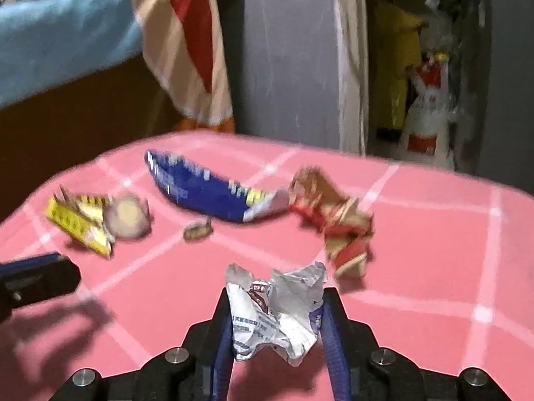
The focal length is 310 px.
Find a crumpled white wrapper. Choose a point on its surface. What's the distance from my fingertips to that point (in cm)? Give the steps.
Where the fingertips would meet: pixel (277, 302), depth ~ 12.9 cm
Crumpled white wrapper: pixel (276, 315), depth ~ 10.1 cm
Forward = object depth - fingertip depth = 10.1 - 12.9 = -2.8 cm
Right of the fingertips ~ -0.1 cm
Down from the fingertips ~ -0.4 cm
Distance = sqrt(forward**2 + right**2 + down**2) = sqrt((-2.8)**2 + (-0.1)**2 + (-0.4)**2) = 2.8 cm
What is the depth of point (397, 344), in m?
0.132
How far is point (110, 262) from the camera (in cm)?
21.0
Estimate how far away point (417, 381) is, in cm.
6.3
